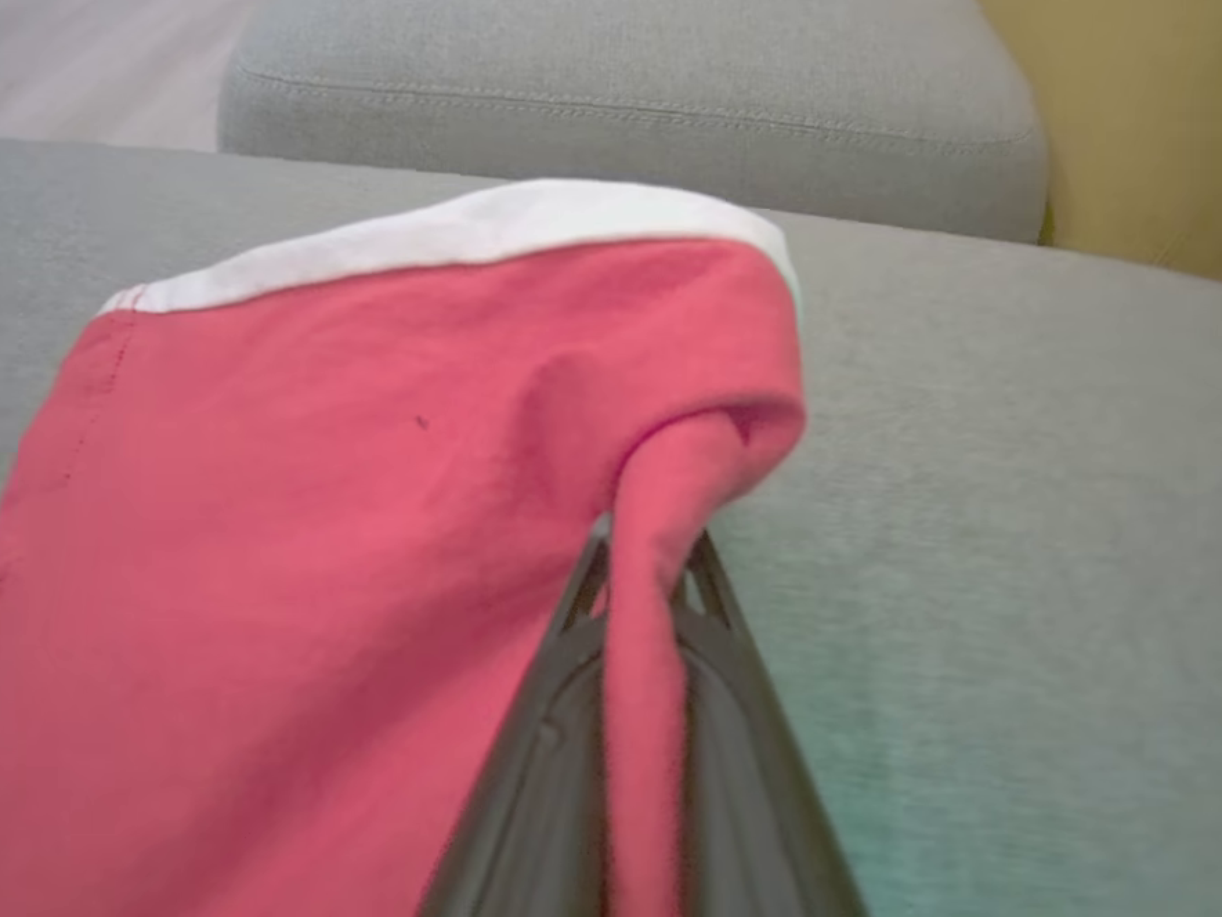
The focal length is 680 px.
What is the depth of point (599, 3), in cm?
42.3
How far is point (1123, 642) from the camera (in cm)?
16.3
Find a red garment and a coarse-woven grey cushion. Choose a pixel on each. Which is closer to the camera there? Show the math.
Red garment: pixel (321, 506), depth ~ 13.1 cm
Coarse-woven grey cushion: pixel (751, 61), depth ~ 41.0 cm
Compare the depths: 13.1 < 41.0
Answer: red garment
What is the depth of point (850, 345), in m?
0.222
